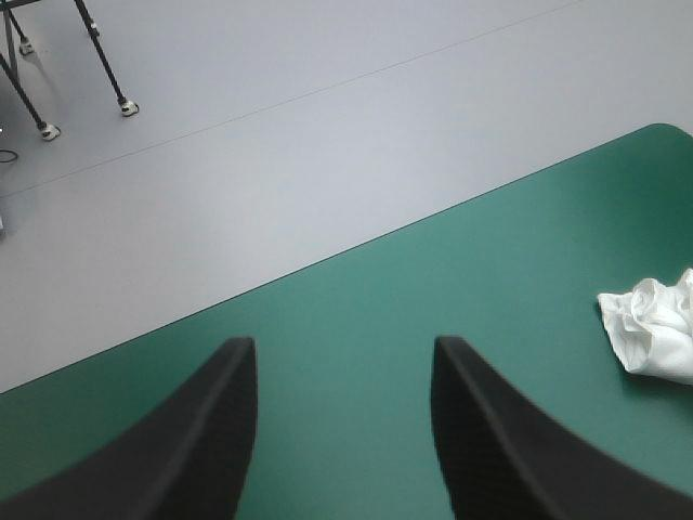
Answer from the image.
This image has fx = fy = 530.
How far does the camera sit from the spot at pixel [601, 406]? 56.0 cm
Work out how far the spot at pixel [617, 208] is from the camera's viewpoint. 75.0 cm
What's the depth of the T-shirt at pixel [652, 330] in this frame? 57.8 cm
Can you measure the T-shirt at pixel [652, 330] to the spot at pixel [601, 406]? 10.0 cm
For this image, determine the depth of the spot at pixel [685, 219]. 72.5 cm
